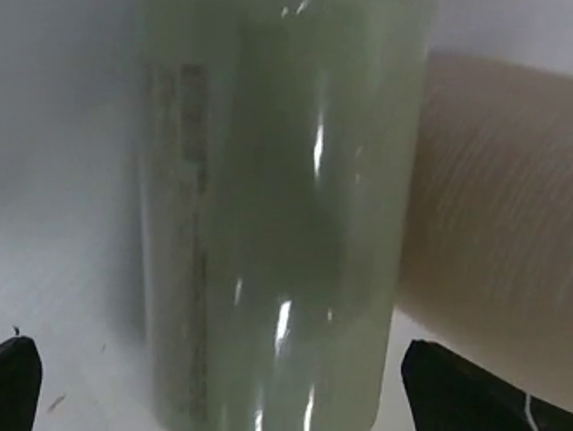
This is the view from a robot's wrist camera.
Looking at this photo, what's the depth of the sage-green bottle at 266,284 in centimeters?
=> 15.6 cm.
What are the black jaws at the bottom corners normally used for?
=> They are normally used to grip and hold objects.
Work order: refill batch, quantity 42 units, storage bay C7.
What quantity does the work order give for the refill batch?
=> The work order gives a quantity of 42 units.
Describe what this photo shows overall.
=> A shiny, pale green container fills the middle of the view, with a label along its left side, against a pale surface. A brownish, rounded shape is at the right, and dark gripper tips show in the two bottom corners. The picture is somewhat blurry, with bright reflections on the container.
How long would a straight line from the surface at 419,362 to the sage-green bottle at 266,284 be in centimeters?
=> 3.8 cm.
